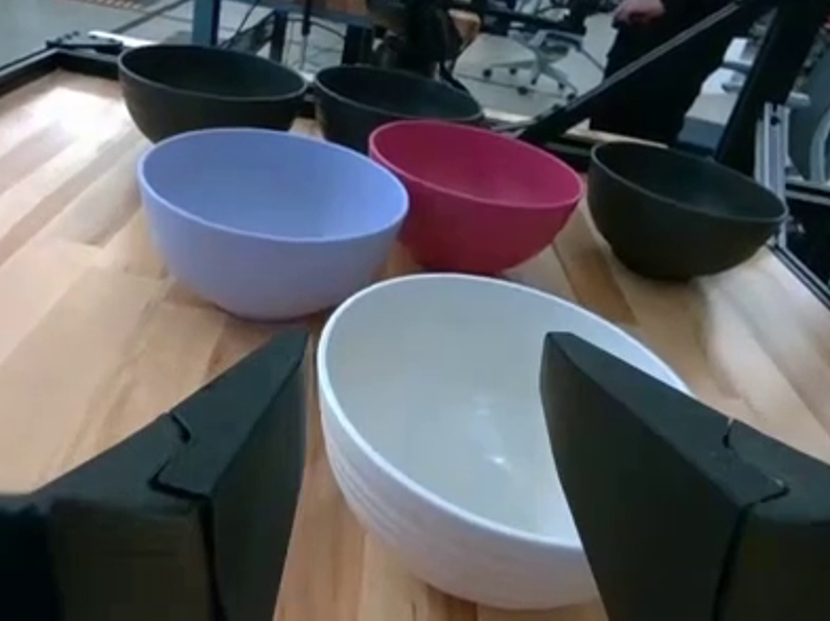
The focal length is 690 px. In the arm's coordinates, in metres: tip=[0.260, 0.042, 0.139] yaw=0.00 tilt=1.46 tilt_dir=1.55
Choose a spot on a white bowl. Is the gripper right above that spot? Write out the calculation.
White bowl: pixel (429, 343)
Where the gripper would land: below the picture
Gap right in the picture ≈ 0.036 m
Gap up in the picture ≈ 0.181 m
Picture right, in the arm's axes = (cos(yaw), sin(yaw)) = (cos(0.00), sin(0.00)) = (1.000, 0.000)
Picture up, in the arm's axes = (-sin(yaw), cos(yaw)) = (0.000, 1.000)
Move = gap right · picture right + gap up · picture up = 0.036 · (1.000, 0.000) + 0.181 · (0.000, 1.000) = (0.036, 0.181) m
New position = tip + move = (0.260, 0.042) + (0.036, 0.181) = (0.296, 0.223) m
Distance to move = √(0.036² + 0.181²) = 0.185 m
Lined up (within 0.02 m)? 0.185 ≥ 0.02, so no
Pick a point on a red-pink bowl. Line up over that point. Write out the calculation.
Red-pink bowl: pixel (472, 241)
Where the gripper would land: below the picture
Gap right in the picture ≈ 0.073 m
Gap up in the picture ≈ 0.307 m
Picture right, in the arm's axes = (cos(yaw), sin(yaw)) = (cos(0.00), sin(0.00)) = (1.000, 0.000)
Picture up, in the arm's axes = (-sin(yaw), cos(yaw)) = (0.000, 1.000)
Move = gap right · picture right + gap up · picture up = 0.073 · (1.000, 0.000) + 0.307 · (0.000, 1.000) = (0.073, 0.307) m
New position = tip + move = (0.260, 0.042) + (0.073, 0.307) = (0.333, 0.349) m
Distance to move = √(0.073² + 0.307²) = 0.316 m
Lined up already (within 0.02 m)? 0.316 ≥ 0.02, so no
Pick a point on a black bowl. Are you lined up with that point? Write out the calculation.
Black bowl: pixel (252, 102)
Where the gripper would land: below the picture
Gap right in the picture ≈ -0.090 m
Gap up in the picture ≈ 0.419 m
Picture right, in the arm's axes = (cos(yaw), sin(yaw)) = (cos(0.00), sin(0.00)) = (1.000, 0.000)
Picture up, in the arm's axes = (-sin(yaw), cos(yaw)) = (0.000, 1.000)
Move = gap right · picture right + gap up · picture up = -0.090 · (1.000, 0.000) + 0.419 · (0.000, 1.000) = (-0.090, 0.419) m
New position = tip + move = (0.260, 0.042) + (-0.090, 0.419) = (0.170, 0.461) m
Distance to move = √((-0.090)² + 0.419²) = 0.429 m
Lined up (within 0.02 m)? 0.429 ≥ 0.02, so no
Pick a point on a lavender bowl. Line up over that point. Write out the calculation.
Lavender bowl: pixel (275, 208)
Where the gripper would land: below the picture
Gap right in the picture ≈ -0.056 m
Gap up in the picture ≈ 0.329 m
Picture right, in the arm's axes = (cos(yaw), sin(yaw)) = (cos(0.00), sin(0.00)) = (1.000, 0.000)
Picture up, in the arm's axes = (-sin(yaw), cos(yaw)) = (0.000, 1.000)
Move = gap right · picture right + gap up · picture up = -0.056 · (1.000, 0.000) + 0.329 · (0.000, 1.000) = (-0.056, 0.329) m
New position = tip + move = (0.260, 0.042) + (-0.056, 0.329) = (0.204, 0.371) m
Distance to move = √((-0.056)² + 0.329²) = 0.334 m
Lined up already (within 0.02 m)? 0.334 ≥ 0.02, so no
